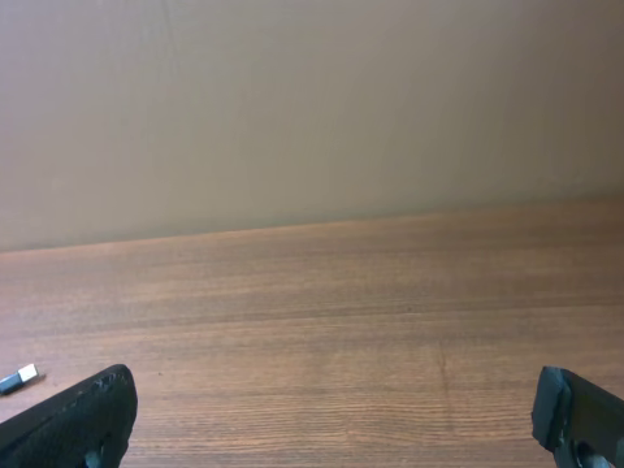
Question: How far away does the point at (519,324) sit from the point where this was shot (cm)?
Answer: 37.2 centimetres

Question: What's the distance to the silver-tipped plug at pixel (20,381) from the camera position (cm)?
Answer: 39.9 centimetres

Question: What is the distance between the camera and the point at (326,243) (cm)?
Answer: 57.1 centimetres

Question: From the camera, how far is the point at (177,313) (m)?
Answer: 0.472 metres

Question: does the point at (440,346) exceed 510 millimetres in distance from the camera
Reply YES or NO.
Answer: NO

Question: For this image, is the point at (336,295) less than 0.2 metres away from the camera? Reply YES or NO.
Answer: NO

